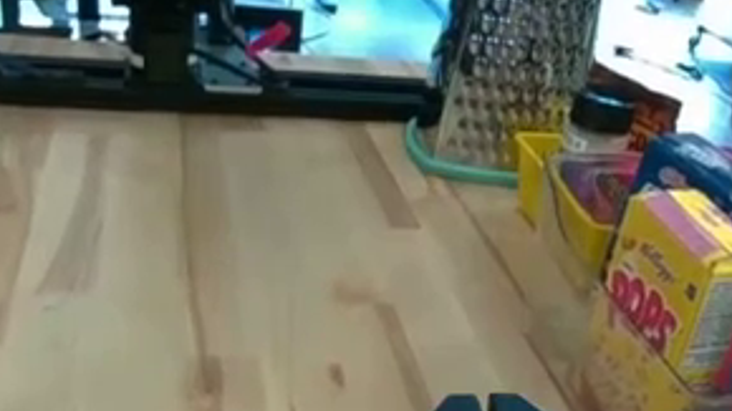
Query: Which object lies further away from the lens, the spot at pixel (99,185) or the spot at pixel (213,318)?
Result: spot at pixel (99,185)
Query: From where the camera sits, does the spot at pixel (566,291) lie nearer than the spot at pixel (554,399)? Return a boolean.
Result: False
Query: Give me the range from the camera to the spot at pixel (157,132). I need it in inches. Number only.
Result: 27.7
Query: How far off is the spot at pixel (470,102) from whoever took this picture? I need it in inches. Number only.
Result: 26.8
